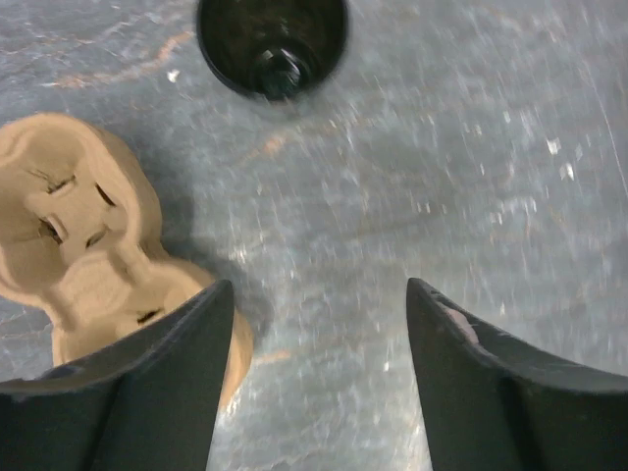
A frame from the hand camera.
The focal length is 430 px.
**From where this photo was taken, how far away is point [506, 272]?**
around 34.4 centimetres

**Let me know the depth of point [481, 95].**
around 34.5 centimetres

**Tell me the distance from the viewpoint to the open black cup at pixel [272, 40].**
around 30.1 centimetres

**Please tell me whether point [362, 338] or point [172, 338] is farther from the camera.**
point [362, 338]

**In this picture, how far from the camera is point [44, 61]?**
around 33.6 centimetres

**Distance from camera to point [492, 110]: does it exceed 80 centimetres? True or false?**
false

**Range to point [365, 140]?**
around 34.2 centimetres

